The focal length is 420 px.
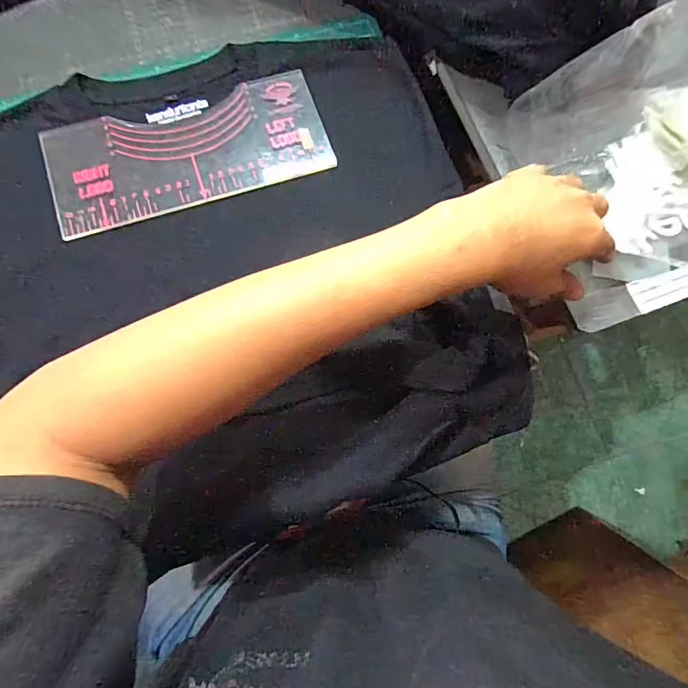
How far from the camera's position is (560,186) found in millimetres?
280

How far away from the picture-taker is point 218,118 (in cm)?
40.9

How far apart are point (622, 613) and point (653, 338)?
0.850 metres

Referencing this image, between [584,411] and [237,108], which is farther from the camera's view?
[584,411]

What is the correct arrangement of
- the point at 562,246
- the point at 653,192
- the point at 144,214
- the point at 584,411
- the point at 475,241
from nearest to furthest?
the point at 475,241 → the point at 562,246 → the point at 144,214 → the point at 653,192 → the point at 584,411

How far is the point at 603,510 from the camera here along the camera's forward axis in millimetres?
1192

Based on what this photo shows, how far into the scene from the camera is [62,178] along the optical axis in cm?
38.1

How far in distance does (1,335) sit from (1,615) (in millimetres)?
318

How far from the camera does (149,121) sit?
16.03 inches

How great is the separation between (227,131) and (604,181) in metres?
0.379

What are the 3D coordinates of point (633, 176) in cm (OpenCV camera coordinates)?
(29.2, -16.9, 42.0)

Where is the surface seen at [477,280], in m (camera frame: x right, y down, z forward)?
(0.080, -0.038, 0.247)

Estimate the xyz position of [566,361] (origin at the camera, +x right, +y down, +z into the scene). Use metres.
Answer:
(0.677, 0.054, 1.269)

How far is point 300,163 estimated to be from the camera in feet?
1.311

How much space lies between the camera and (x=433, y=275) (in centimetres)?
23.4

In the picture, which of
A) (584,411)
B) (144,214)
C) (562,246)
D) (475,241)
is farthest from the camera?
(584,411)

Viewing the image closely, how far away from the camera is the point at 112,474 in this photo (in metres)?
0.196

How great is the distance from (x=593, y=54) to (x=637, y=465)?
4.012 ft

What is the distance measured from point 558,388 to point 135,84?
4.090 feet

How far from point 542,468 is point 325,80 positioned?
1183mm

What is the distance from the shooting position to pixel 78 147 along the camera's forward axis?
390mm

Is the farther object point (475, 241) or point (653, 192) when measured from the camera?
point (653, 192)

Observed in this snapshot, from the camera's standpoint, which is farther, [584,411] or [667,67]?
[584,411]
